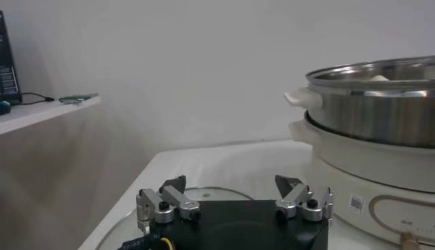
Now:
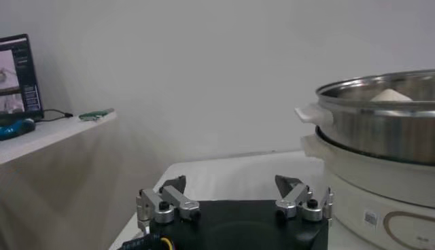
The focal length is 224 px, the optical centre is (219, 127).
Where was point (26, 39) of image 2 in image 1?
[1, 16]
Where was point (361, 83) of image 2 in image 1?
[351, 69]
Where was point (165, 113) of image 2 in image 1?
[152, 99]
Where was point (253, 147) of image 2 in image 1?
[242, 135]
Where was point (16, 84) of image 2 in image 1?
out of view
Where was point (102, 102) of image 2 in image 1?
[86, 86]
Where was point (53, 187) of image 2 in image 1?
[35, 175]
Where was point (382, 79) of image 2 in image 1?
[372, 66]
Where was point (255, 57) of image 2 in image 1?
[245, 43]
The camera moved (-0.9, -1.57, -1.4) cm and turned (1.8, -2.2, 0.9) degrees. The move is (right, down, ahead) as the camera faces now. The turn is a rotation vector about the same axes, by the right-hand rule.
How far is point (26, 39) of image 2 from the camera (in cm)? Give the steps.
Same point in image 1: (1, 16)
Lens distortion: small
With the camera's turn undone = (1, 16) rotated by (-1.8, 2.2, -0.9) degrees = (19, 32)
Shift in x = 19 - 26 = -7 px, too small to triangulate
Depth by eye ~ 66.0 cm
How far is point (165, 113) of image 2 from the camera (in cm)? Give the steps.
Same point in image 1: (152, 99)
Lens distortion: small
With the camera's turn undone = (152, 99) rotated by (-1.8, 2.2, -0.9) degrees = (161, 107)
Shift in y = 107 - 113 = -6 px, too small to triangulate
Depth by eye ~ 71.5 cm
